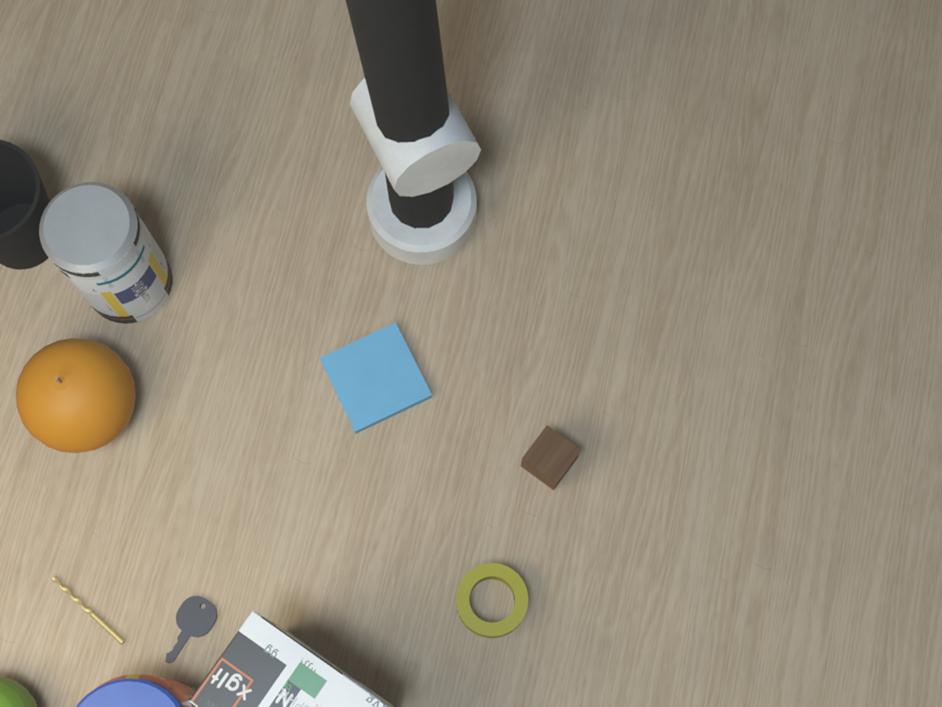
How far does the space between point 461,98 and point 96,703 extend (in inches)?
20.83

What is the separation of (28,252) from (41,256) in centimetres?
2.3

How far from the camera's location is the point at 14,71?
1.06 m

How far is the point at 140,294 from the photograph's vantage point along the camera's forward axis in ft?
3.15

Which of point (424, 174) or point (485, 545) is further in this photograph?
point (485, 545)

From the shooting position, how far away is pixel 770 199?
1.03m

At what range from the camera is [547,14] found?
3.542ft

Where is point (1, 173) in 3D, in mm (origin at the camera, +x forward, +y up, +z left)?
(988, 134, 349)

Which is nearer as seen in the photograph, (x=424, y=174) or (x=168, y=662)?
(x=424, y=174)

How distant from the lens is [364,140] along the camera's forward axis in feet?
3.44

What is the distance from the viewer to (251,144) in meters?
1.05

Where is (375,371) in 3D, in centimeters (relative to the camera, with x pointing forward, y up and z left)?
(98.8, -1.4, 7.1)

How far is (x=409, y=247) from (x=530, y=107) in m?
0.16

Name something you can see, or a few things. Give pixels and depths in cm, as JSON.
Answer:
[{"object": "key", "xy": [192, 622], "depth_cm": 94.1}, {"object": "block", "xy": [550, 457], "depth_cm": 94.8}]

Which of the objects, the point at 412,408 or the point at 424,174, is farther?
the point at 412,408

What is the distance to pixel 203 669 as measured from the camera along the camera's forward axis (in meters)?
0.94

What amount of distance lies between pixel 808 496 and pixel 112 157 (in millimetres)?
591

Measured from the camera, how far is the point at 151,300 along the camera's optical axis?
0.98 metres
